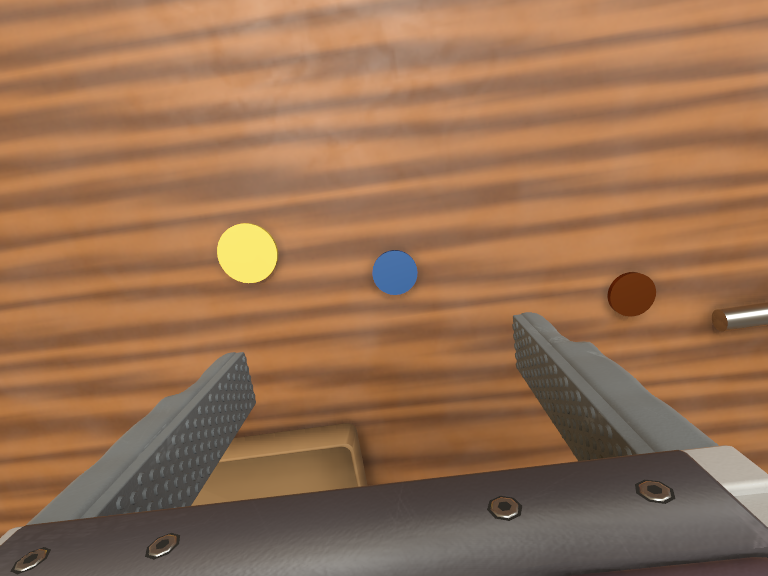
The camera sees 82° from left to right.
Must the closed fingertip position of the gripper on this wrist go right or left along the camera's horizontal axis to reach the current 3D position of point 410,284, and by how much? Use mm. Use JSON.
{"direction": "right", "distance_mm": 23}

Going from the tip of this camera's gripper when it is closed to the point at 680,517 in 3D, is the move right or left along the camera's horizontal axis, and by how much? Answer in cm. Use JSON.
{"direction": "right", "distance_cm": 3.9}

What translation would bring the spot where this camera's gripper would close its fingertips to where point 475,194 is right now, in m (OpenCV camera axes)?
(0.072, -0.102, 0.158)

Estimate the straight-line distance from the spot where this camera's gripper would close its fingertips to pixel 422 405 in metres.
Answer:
0.217

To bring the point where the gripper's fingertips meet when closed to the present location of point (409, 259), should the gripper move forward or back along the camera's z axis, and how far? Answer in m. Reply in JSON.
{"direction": "forward", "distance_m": 0.166}

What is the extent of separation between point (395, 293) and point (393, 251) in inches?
1.35

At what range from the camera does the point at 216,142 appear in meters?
0.335

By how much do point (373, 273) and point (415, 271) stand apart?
34mm

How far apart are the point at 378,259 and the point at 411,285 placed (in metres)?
0.034

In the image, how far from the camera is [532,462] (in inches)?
15.58

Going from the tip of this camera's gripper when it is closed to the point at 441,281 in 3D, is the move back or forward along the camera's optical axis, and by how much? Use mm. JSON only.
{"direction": "forward", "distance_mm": 174}

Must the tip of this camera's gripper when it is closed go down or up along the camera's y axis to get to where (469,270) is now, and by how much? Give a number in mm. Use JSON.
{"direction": "up", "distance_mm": 44}

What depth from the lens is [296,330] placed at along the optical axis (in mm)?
370

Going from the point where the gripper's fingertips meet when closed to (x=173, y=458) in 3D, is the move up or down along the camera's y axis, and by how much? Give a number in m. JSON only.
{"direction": "down", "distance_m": 0.018}

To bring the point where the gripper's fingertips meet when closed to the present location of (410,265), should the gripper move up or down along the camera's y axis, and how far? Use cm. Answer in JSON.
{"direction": "up", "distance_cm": 4.8}

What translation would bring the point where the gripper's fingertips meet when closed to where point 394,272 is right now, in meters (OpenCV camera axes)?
(0.010, -0.042, 0.168)

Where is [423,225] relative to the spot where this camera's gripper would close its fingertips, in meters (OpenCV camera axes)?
(0.033, -0.079, 0.164)

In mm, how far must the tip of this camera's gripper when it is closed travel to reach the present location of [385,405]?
215

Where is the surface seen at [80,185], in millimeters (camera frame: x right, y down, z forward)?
(-238, -80, 345)

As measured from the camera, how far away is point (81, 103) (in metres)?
0.330
